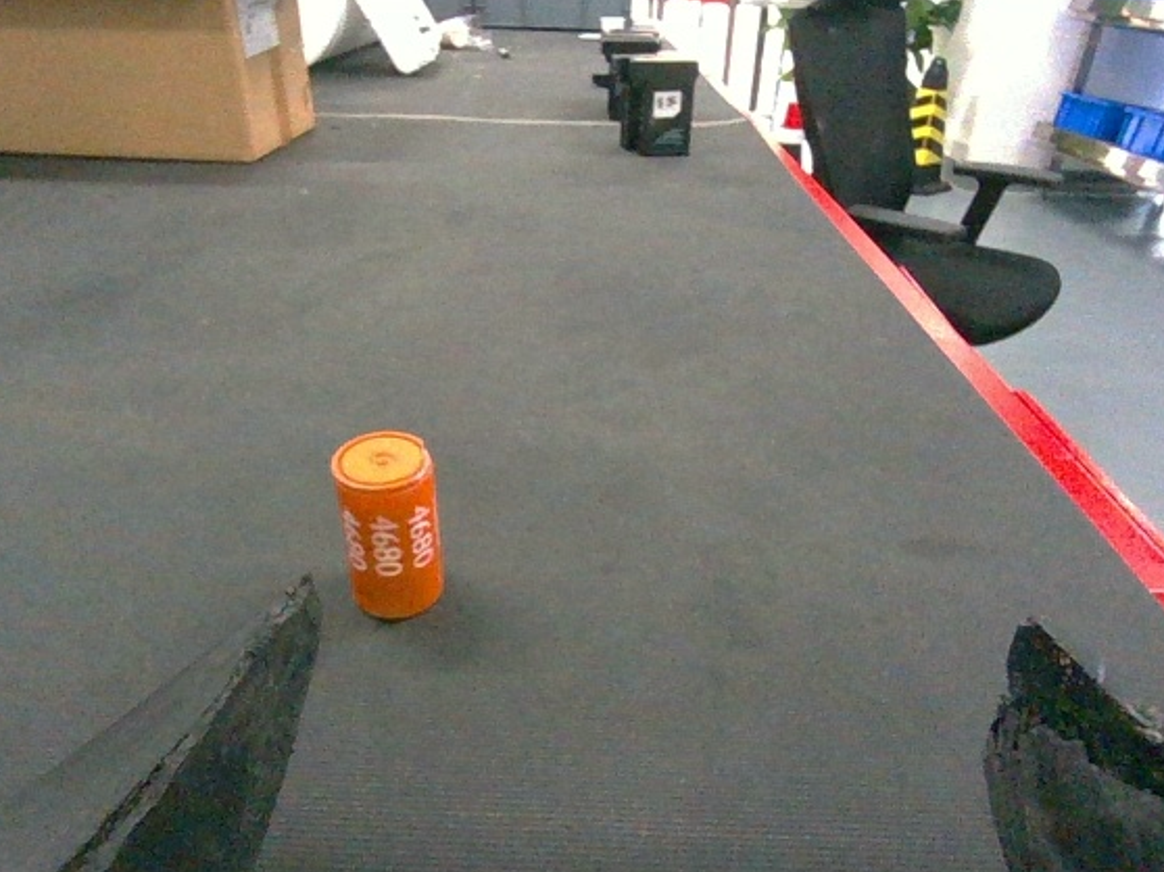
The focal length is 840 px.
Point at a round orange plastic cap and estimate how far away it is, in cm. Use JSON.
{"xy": [386, 459], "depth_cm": 37.9}
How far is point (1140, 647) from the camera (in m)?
0.403
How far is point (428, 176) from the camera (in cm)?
113.3
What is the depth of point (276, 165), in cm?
115.9
